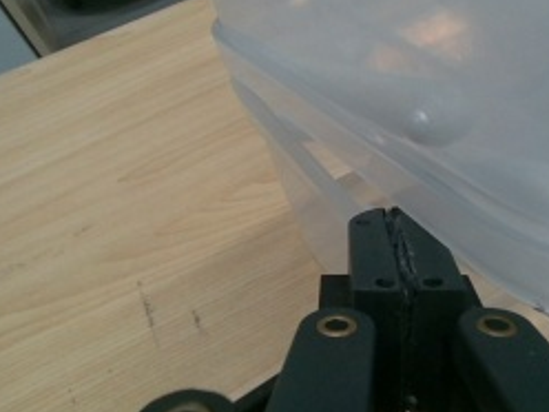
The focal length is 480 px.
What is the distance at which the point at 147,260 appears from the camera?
0.268 m

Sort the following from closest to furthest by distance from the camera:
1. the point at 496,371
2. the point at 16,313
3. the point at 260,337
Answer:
the point at 496,371
the point at 260,337
the point at 16,313

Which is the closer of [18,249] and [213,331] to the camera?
[213,331]

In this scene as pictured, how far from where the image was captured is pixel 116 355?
0.237 m

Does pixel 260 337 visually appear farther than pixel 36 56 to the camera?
No

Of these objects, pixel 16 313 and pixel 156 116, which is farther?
pixel 156 116

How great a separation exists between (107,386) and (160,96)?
20.7 centimetres

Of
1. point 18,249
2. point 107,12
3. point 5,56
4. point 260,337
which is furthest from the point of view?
point 107,12

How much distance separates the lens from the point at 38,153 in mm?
344

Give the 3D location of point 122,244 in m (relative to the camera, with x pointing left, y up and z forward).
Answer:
(0.083, -0.022, 0.279)

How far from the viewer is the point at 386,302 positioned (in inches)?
3.03

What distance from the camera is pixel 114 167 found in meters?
0.320

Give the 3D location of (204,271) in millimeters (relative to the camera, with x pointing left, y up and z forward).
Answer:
(35, -34, 255)

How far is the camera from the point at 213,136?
320 millimetres

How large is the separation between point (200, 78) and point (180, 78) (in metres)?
0.016

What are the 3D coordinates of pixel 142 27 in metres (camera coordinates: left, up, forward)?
(0.108, 0.149, 0.422)

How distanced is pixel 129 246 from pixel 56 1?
6.015 feet

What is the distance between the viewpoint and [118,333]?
0.800 feet

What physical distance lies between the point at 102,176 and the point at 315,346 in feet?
0.909

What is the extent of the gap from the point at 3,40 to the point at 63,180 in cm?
111.0

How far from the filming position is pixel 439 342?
7.6cm

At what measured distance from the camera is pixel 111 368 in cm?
23.3
